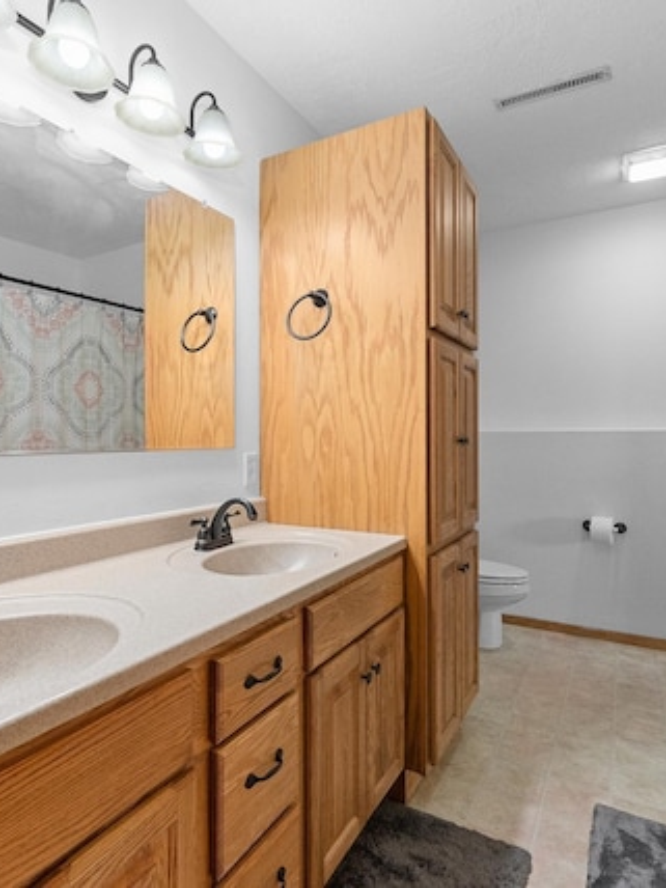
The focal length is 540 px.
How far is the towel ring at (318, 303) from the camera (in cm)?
179.3
